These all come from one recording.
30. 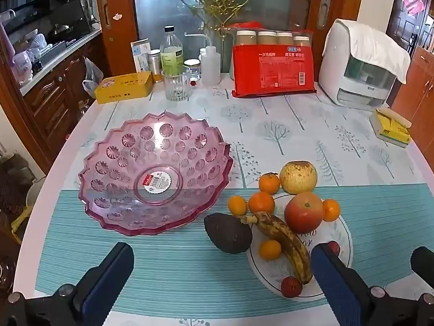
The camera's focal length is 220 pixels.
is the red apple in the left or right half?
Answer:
right
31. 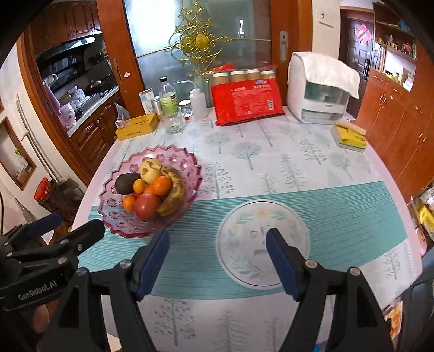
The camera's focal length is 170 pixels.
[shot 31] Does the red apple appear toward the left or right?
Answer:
left
